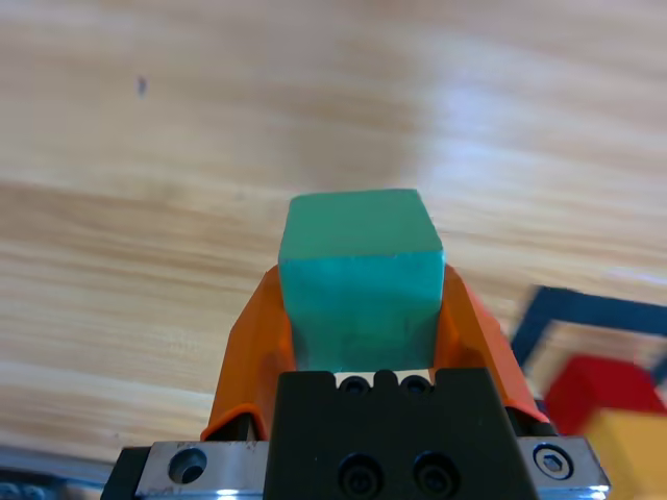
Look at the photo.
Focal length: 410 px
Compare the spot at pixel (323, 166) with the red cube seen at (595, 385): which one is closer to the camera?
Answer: the spot at pixel (323, 166)
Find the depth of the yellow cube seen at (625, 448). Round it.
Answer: approx. 7 inches
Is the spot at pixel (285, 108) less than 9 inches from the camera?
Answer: yes
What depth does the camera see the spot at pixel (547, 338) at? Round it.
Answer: approx. 9 inches
